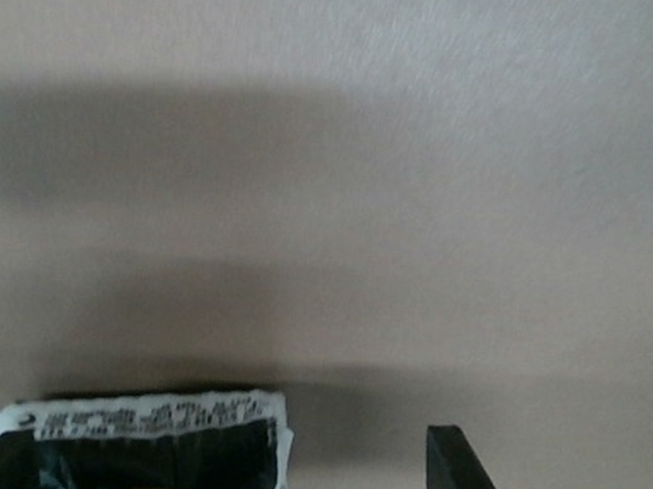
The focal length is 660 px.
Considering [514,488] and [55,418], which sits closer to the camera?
[55,418]

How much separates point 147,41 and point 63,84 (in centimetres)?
2.4

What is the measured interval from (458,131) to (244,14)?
6.1 cm

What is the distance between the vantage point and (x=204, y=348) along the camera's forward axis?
179 mm

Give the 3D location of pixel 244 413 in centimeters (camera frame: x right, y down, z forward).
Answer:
(-2.1, 4.2, 16.6)

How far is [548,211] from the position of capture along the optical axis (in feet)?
0.574

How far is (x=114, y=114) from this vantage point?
0.529ft

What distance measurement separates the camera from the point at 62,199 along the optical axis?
6.53 inches

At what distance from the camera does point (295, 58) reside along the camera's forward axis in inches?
6.32

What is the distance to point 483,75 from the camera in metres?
0.165

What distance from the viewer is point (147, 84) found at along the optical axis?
160 millimetres

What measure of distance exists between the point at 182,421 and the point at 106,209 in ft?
0.189

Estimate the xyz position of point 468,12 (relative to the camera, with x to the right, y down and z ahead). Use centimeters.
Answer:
(3.5, -5.7, 16.1)

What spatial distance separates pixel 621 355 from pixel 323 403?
0.082 meters

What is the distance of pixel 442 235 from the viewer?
17.5 cm

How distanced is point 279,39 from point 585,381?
12.4 centimetres

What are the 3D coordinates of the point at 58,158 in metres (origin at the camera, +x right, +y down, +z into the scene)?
(-0.069, -0.022, 0.163)

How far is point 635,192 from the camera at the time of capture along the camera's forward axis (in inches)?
6.88

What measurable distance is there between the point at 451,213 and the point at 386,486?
0.081 m

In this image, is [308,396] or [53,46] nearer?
[53,46]

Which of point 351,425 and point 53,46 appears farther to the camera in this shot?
point 351,425
